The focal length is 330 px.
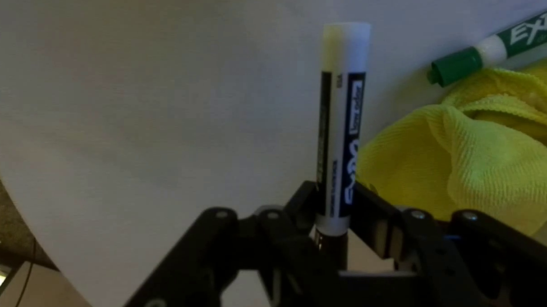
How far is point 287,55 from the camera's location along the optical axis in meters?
0.209

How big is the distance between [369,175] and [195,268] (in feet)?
0.536

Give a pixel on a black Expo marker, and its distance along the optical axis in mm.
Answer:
[343, 119], 126 mm

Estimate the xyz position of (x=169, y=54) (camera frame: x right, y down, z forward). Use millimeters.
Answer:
(-66, -63, 209)

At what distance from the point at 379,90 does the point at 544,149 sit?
9.4 centimetres

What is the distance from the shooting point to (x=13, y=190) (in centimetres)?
28.6

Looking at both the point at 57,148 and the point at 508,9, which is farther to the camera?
the point at 57,148

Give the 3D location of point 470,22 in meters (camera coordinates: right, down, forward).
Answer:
(0.116, -0.077, 0.196)

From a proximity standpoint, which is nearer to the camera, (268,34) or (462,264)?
(462,264)

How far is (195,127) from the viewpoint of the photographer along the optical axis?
9.53 inches

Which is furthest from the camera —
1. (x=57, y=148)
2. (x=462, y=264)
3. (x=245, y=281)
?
(x=57, y=148)

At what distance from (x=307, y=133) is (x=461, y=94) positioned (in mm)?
103

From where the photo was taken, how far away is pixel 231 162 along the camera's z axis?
0.261 m

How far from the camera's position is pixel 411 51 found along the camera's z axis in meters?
0.206

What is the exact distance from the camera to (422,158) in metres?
0.207

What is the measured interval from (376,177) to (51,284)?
1802mm

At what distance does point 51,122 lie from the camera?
0.243m

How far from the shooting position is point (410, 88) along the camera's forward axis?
0.728 feet
